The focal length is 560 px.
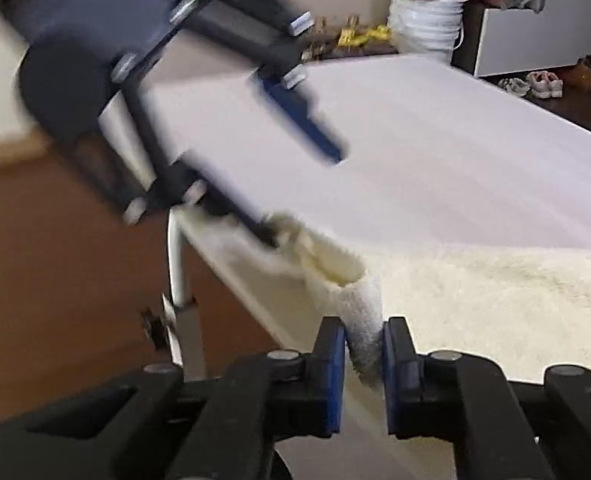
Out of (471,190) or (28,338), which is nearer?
(471,190)

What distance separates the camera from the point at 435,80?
0.57 meters

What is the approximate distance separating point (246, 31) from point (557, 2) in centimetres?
251.5

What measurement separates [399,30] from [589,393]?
216.0cm

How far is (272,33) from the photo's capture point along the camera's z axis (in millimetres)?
250

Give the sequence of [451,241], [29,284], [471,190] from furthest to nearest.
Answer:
1. [29,284]
2. [471,190]
3. [451,241]

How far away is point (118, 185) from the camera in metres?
0.22

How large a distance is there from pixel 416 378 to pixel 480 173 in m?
0.31

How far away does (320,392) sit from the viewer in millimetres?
102

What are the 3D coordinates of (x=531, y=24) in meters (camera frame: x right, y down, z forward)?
(1.034, -0.953, 2.193)

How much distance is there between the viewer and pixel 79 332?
113.8cm

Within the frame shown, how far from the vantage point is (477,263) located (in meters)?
0.29

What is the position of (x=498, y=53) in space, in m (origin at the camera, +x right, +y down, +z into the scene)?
(0.859, -0.795, 2.192)

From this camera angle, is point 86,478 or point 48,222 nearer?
point 86,478

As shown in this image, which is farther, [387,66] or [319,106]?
[387,66]

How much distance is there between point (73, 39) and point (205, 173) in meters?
0.08

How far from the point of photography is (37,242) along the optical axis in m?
1.39

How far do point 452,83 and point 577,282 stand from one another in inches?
13.48

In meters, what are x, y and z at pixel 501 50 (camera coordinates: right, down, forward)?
(0.871, -0.807, 2.183)

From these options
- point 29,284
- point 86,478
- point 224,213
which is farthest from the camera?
point 29,284

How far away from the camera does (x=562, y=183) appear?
38.3 centimetres

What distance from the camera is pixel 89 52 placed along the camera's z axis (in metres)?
0.21

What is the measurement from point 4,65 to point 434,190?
1660 mm
